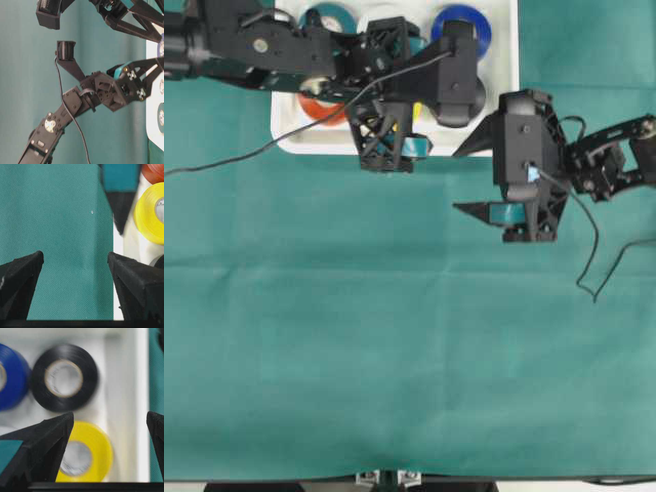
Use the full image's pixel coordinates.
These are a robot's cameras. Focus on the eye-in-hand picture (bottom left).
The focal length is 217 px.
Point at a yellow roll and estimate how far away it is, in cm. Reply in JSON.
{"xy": [86, 452], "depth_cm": 22.9}
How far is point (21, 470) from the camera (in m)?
0.087
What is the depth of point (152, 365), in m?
0.222
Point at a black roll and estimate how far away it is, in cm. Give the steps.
Pixel: (64, 377)
Opposite edges: (48, 409), (79, 347)
Span in the image = √((79 − 48)² + (409 − 347)²) = 69 px
Physical span ≈ 6.7 cm
Depth = focal length × physical span / span in the image = 217 × 6.7 / 69 = 21.1 cm
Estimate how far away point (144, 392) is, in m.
0.182
